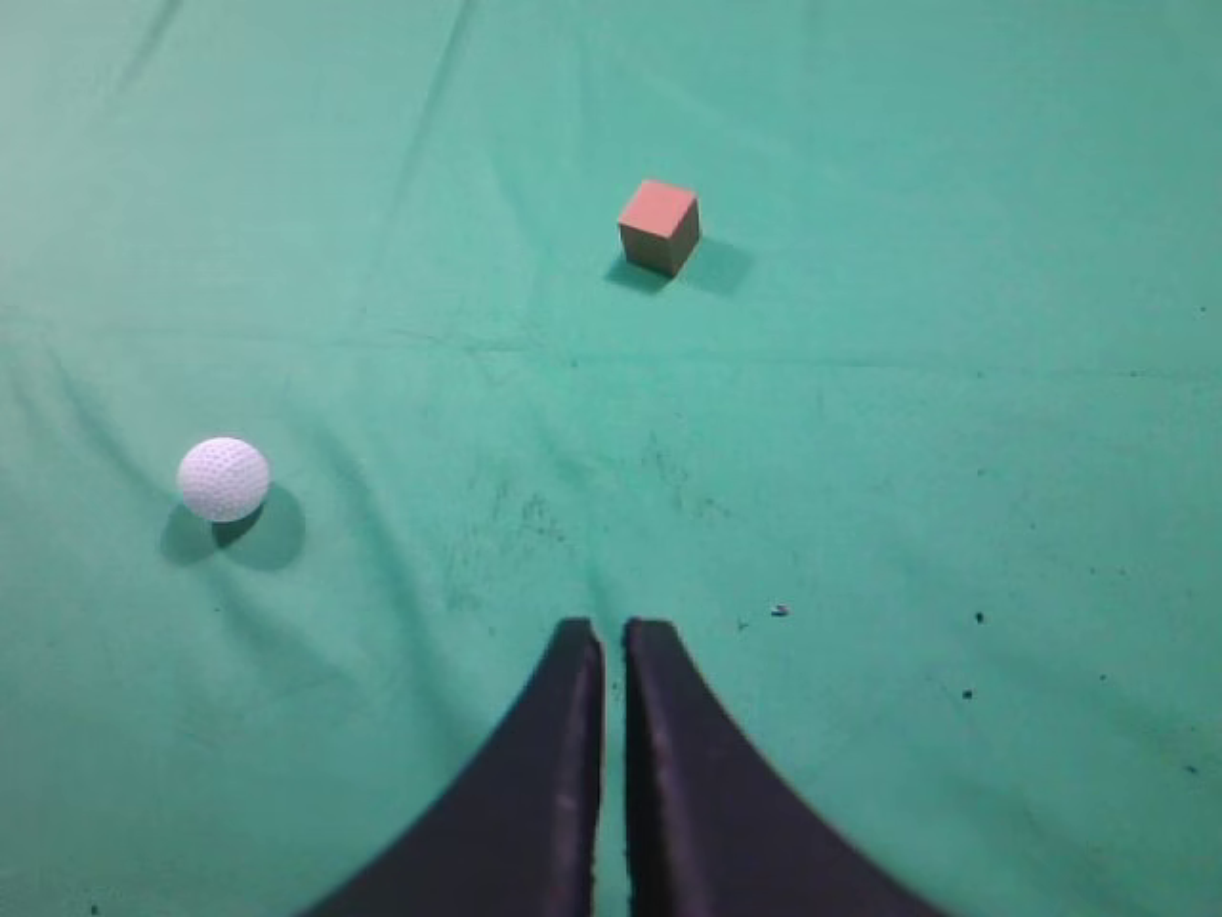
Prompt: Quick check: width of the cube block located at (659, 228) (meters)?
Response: 0.043 m

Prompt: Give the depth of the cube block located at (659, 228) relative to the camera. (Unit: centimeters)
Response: 46.1 cm

